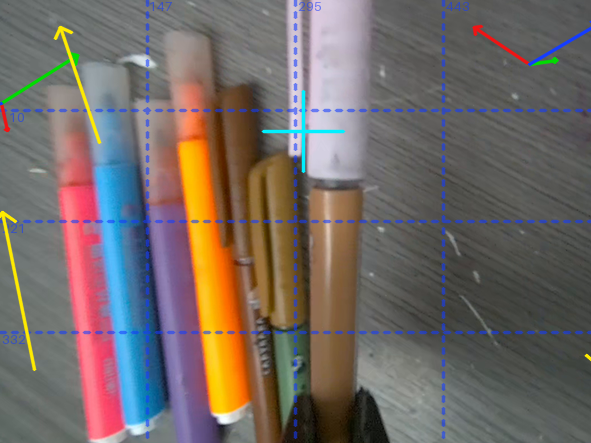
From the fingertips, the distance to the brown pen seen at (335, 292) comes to 3.4 cm.
